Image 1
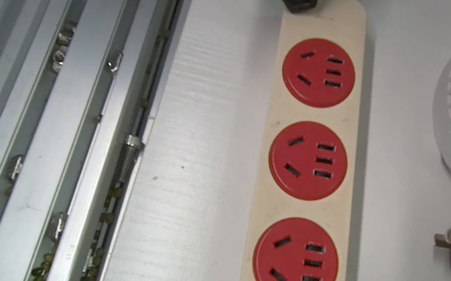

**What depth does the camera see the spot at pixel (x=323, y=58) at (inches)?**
Estimated at 6.9in.

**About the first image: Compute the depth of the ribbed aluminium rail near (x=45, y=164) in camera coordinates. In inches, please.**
The depth is 8.0in.

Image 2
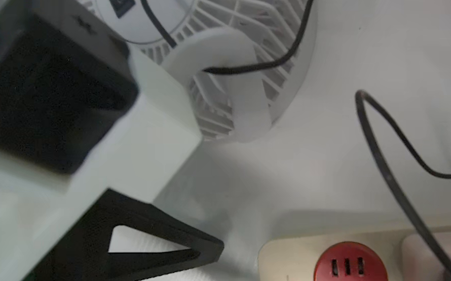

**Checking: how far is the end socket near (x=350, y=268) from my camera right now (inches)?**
6.0in, roughly.

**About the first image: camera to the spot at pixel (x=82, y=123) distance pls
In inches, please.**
Maybe 8.2in.

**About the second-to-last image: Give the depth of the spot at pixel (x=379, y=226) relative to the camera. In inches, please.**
6.6in.

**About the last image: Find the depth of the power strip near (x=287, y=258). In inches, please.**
The power strip near (x=287, y=258) sits about 6.7in away.

